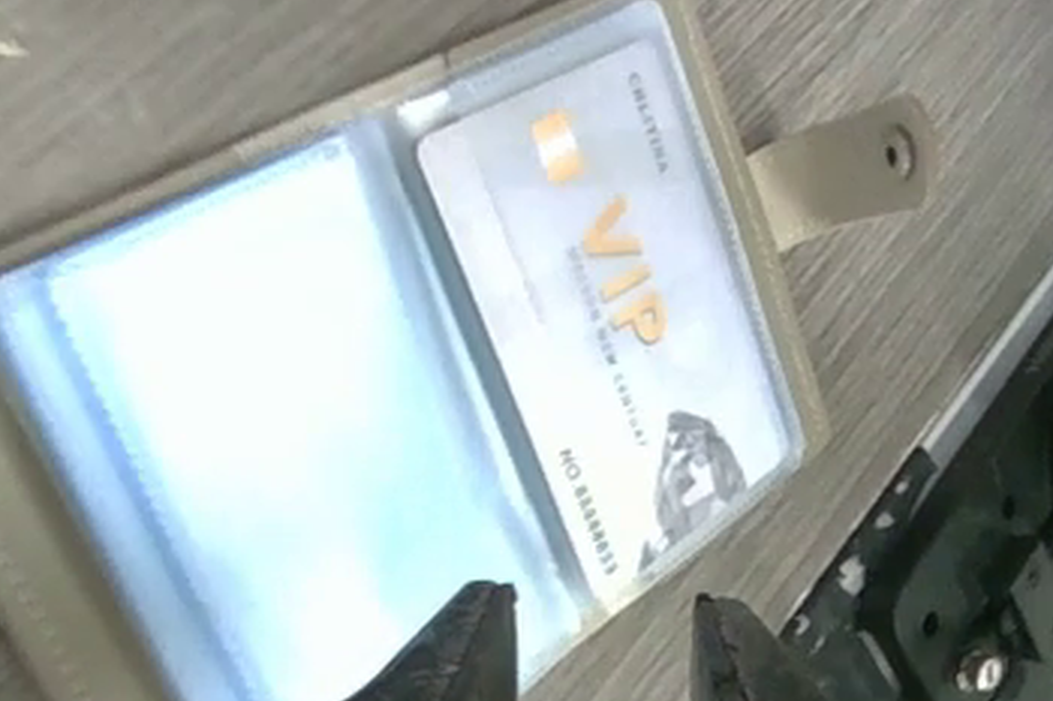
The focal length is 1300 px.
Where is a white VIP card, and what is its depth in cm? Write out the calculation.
Position in the image: (579, 203)
Edges: (536, 88), (709, 530)
Apparent span = √((709 − 536)² + (530 − 88)²) = 475 px
True span ≈ 8.7 cm
Distance from the camera = focal length × true span / apparent span = 1300 × 8.7 / 475 = 23.8 cm
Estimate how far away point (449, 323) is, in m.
0.21
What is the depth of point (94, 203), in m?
0.18
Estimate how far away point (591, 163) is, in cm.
22.5
